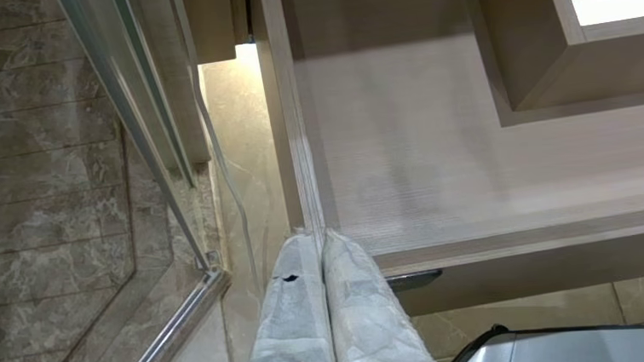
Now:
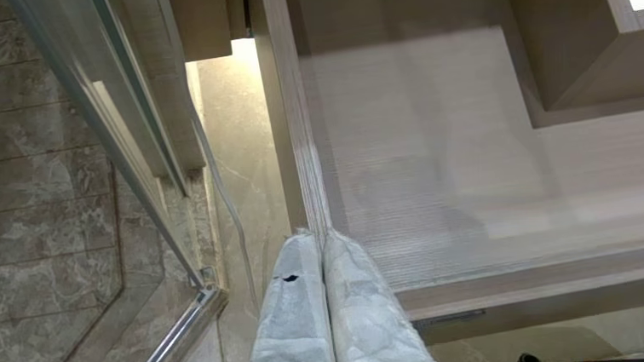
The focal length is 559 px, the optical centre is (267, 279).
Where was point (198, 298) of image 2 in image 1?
[204, 279]
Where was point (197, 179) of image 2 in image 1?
[202, 171]
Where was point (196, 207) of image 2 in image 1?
[202, 197]
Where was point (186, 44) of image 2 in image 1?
[199, 49]
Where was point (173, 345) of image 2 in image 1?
[181, 322]
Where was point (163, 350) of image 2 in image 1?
[171, 327]
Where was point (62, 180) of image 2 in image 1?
[79, 172]
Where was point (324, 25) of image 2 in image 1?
[318, 33]
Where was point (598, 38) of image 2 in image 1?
[552, 49]
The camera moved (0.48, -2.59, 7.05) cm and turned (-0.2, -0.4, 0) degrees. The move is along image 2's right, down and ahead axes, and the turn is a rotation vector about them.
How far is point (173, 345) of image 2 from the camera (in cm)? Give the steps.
Same point in image 1: (181, 322)
Lens distortion: small
With the camera's turn undone = (181, 322) rotated by (0.2, 0.4, 0) degrees = (185, 320)
Parallax in y = 320 - 345 = -25 px
Pixels from centre = 320 - 279 = 41 px
Depth = (focal length * move down - pixels from centre * move ahead) / parallax = (559 * (-2.59) - 41 * 7.05) / (-25) = (-1447.81 - 289.05) / (-25) = -1736.86 / (-25) = 69.5 cm
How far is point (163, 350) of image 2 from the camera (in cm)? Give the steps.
Same point in image 1: (171, 327)
Lens distortion: small
With the camera's turn undone = (171, 327) rotated by (0.2, 0.4, 0) degrees = (175, 325)
Parallax in y = 325 - 350 = -25 px
Pixels from centre = 325 - 279 = 46 px
Depth = (focal length * move down - pixels from centre * move ahead) / parallax = (559 * (-2.59) - 46 * 7.05) / (-25) = (-1447.81 - 324.3) / (-25) = -1772.11 / (-25) = 70.9 cm
